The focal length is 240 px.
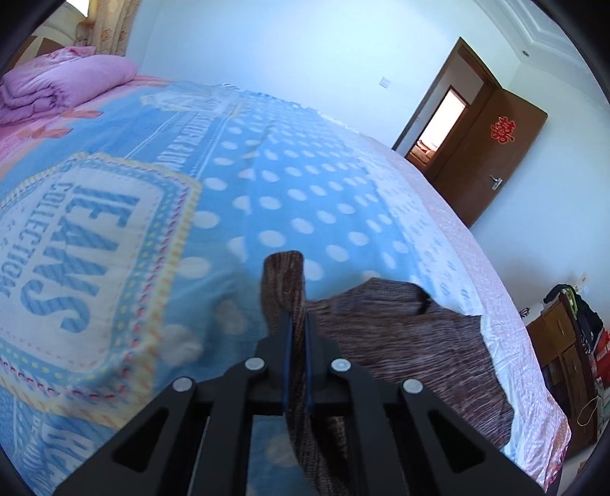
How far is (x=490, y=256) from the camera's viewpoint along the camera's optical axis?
1688 mm

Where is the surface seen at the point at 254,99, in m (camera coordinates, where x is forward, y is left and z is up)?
(0.741, 0.171, 0.623)

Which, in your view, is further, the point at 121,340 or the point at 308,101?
the point at 308,101

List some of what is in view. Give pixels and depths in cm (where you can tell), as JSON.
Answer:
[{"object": "folded pink quilt", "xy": [65, 88]}, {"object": "blue dotted bedspread", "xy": [286, 183], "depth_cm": 36.6}, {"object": "wooden cabinet", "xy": [564, 355]}, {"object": "brown door", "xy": [492, 153]}]

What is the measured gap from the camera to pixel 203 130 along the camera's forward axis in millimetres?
383

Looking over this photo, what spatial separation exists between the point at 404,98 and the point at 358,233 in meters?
2.112

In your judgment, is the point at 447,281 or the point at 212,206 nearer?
the point at 212,206

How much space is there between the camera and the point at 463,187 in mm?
1982

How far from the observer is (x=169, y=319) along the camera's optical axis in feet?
0.512

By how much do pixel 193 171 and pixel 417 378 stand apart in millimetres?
371

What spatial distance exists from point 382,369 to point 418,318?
99mm

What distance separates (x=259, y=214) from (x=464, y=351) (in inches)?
13.38

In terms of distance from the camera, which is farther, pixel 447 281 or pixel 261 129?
pixel 261 129

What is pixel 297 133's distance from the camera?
22.97 inches

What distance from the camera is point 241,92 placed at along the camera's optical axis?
794 millimetres

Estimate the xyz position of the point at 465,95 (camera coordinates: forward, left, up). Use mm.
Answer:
(2634, -3094, 3038)

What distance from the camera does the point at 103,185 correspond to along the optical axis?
0.200 m

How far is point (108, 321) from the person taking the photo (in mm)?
130
